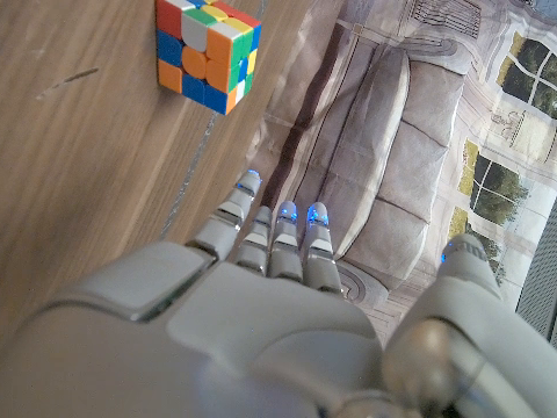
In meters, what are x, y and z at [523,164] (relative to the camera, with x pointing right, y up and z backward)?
(0.684, 0.116, -0.633)

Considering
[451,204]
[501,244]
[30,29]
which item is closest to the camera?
[30,29]

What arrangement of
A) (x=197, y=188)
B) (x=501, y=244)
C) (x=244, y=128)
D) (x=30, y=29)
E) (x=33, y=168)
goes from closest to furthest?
(x=30, y=29) < (x=33, y=168) < (x=197, y=188) < (x=244, y=128) < (x=501, y=244)

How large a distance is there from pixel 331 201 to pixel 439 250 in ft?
0.899

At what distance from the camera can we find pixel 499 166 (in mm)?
642

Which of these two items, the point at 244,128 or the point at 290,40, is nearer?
the point at 244,128

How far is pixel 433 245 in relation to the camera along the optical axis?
546 mm

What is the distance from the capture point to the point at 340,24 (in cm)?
67.2

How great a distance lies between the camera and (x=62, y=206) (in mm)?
186

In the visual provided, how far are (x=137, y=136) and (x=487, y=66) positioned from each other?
858 mm

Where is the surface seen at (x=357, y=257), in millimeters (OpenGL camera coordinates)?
(180, -100, -554)

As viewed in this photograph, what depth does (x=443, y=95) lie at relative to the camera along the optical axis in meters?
0.592

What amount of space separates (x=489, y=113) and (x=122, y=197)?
0.859m

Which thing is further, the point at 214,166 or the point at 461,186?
the point at 461,186

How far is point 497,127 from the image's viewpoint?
2.139 feet

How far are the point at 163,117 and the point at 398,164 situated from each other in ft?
1.623

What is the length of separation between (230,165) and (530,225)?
31.14 inches

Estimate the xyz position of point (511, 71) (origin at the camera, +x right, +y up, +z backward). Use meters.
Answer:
(0.662, 0.363, -0.659)

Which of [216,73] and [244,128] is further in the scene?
[244,128]

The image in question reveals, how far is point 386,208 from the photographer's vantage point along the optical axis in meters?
0.543

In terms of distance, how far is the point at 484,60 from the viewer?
63.8 cm

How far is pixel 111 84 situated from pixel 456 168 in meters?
0.687

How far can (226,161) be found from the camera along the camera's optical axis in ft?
1.616
